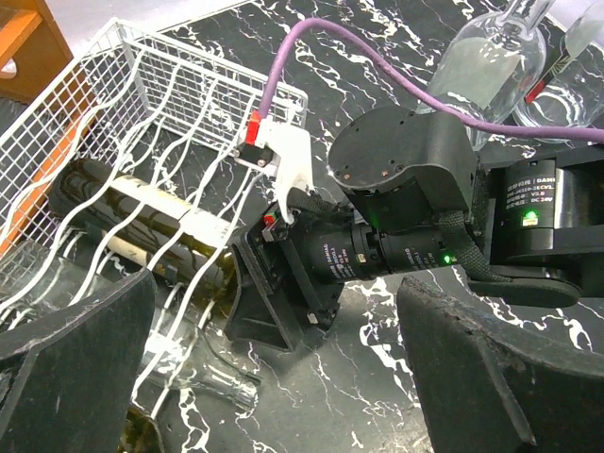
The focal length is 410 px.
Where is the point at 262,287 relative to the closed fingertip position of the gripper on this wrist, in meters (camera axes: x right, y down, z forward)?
(-0.017, 0.024, 0.142)

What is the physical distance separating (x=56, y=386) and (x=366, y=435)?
1.167 ft

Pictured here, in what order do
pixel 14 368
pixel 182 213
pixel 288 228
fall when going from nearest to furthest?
pixel 14 368 < pixel 288 228 < pixel 182 213

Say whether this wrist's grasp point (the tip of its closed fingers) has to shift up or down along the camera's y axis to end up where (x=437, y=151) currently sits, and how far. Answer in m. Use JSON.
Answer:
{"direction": "up", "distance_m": 0.055}

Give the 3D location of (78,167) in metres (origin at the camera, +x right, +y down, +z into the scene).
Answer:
(-0.219, -0.058, 0.388)

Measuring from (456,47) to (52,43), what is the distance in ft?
1.304

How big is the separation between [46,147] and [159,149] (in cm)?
13.0

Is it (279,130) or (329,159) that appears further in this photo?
(279,130)

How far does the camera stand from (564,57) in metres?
0.462

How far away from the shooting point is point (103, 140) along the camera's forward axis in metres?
0.483

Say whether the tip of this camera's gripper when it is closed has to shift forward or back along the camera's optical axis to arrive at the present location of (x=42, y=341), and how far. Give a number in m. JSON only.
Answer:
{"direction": "back", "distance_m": 0.069}

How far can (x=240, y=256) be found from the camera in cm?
28.9

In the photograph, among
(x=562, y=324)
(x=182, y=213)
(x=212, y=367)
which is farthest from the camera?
(x=562, y=324)

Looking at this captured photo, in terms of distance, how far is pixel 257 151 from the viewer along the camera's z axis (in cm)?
29.0

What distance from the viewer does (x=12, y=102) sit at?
497 mm

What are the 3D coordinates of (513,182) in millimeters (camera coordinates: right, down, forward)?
(123, -26, 244)

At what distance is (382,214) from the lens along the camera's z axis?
23.2cm

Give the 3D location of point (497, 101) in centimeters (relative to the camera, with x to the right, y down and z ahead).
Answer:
(19.4, -12.4, 41.5)

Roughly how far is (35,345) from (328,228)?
9.21 inches

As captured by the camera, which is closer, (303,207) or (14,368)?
(14,368)

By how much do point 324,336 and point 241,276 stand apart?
15.0 cm

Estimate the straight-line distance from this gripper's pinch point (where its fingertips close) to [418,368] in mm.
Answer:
57

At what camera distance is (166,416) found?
1.205ft

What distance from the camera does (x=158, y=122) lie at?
504 mm

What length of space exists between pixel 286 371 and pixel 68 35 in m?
0.514

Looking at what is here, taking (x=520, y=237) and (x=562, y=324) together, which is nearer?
(x=520, y=237)

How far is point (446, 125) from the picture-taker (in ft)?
0.687
